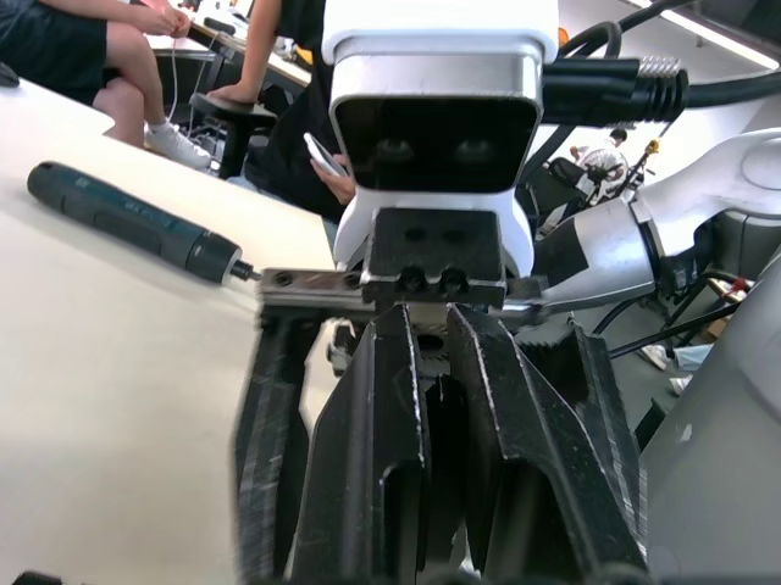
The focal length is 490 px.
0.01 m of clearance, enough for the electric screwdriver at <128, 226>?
No.
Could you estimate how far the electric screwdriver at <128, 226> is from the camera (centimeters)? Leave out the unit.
39.1
